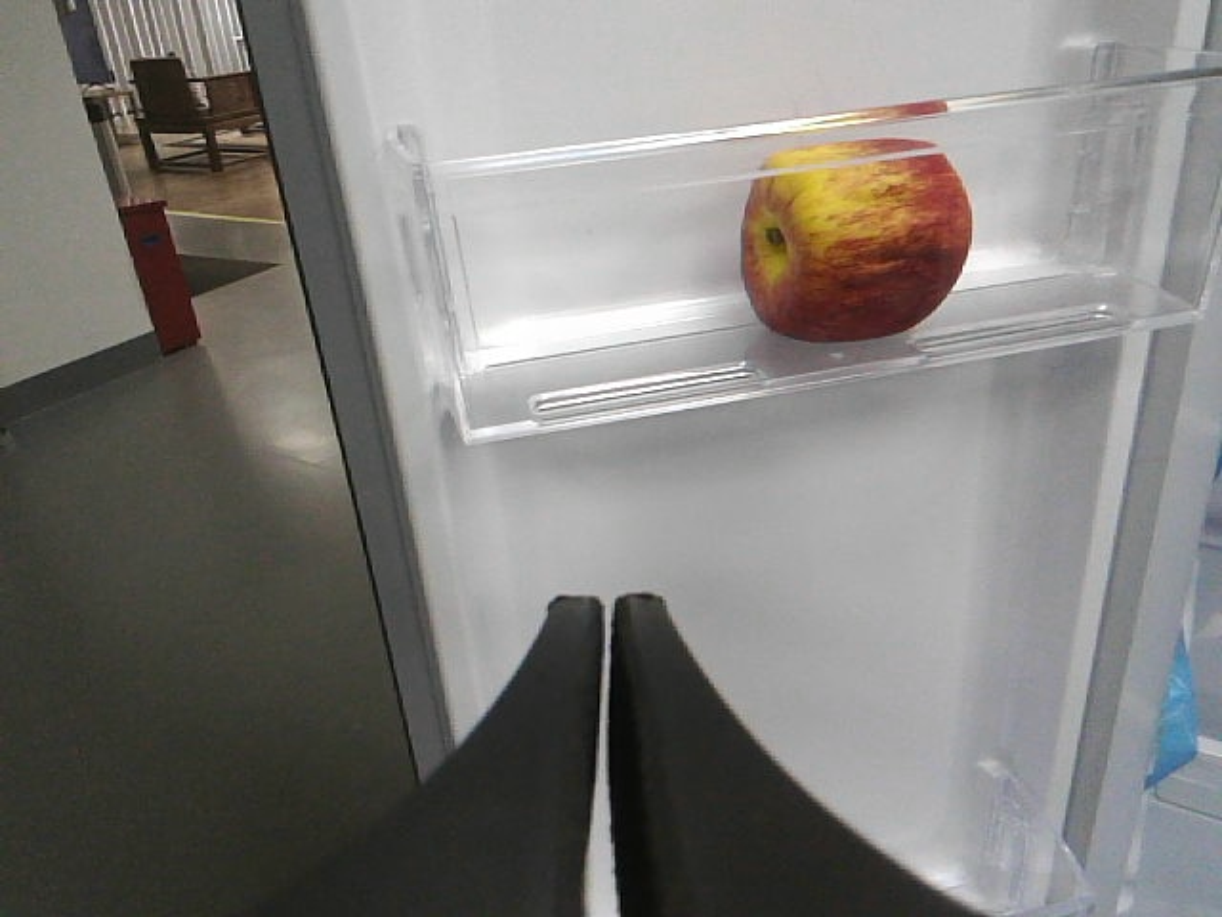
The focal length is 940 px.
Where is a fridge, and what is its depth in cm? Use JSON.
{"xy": [913, 539], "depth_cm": 46.7}
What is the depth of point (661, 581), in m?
0.439
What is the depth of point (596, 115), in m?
0.340
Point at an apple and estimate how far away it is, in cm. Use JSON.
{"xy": [854, 247], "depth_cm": 32.0}
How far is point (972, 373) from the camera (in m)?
0.435
